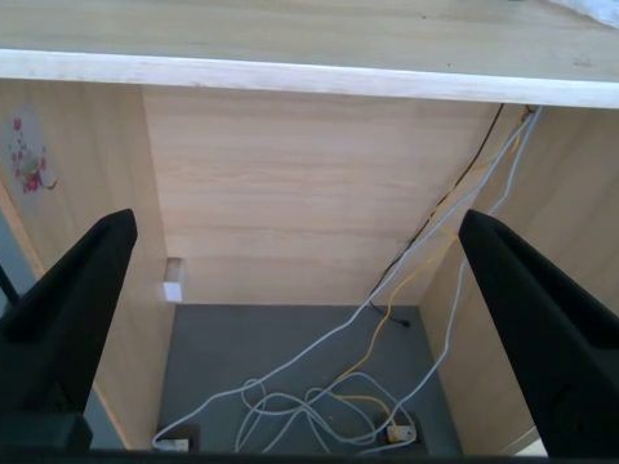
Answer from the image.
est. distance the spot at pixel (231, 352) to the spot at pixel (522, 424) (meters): 0.684
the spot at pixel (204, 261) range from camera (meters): 1.098
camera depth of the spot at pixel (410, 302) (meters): 1.319
